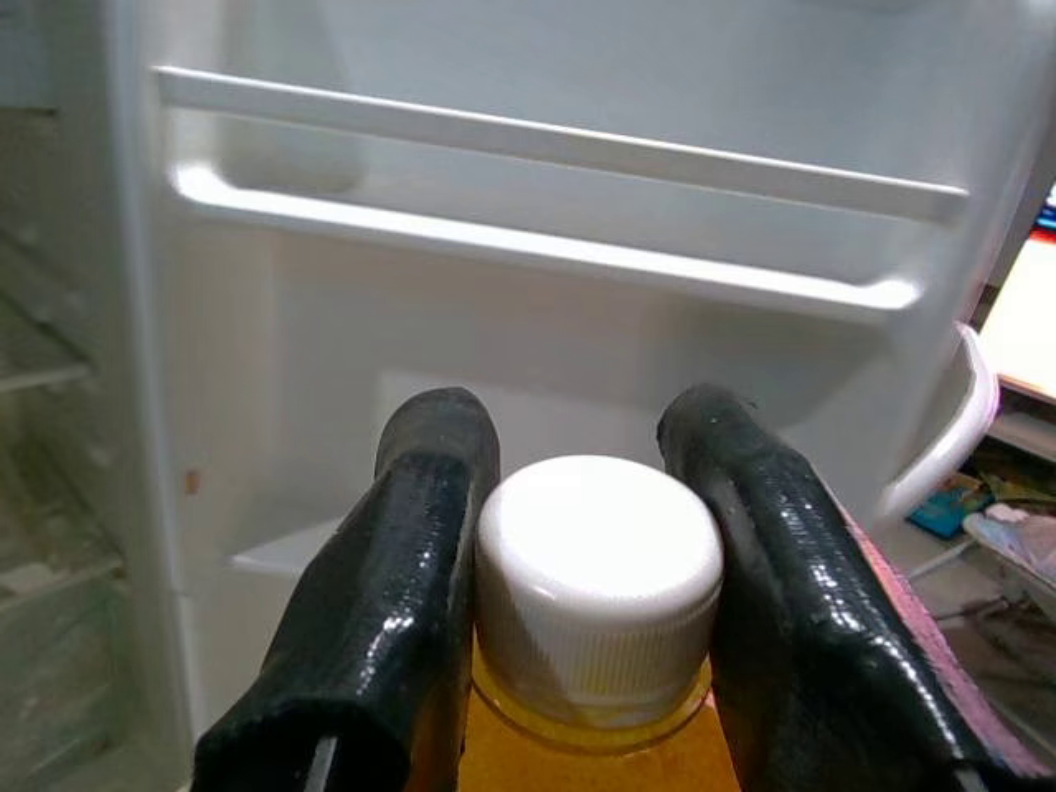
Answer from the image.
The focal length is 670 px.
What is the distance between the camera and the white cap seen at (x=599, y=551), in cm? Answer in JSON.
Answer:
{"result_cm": 6.8}
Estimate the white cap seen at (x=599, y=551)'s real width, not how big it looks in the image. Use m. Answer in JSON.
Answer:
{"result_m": 0.024}
